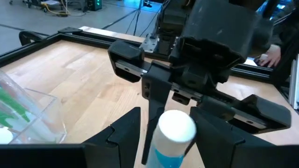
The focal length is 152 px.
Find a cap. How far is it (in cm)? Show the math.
Pixel: (177, 126)
Edge pixels: (163, 154), (184, 112)
Apparent span = sqrt((184 - 163)^2 + (154 - 112)^2) = 47 px
True span: about 2.6 cm
Distance from the camera = focal length * true span / apparent span = 152 * 2.6 / 47 = 8.4 cm
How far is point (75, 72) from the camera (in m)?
0.385
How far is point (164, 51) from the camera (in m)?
0.487
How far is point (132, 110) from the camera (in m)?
0.099
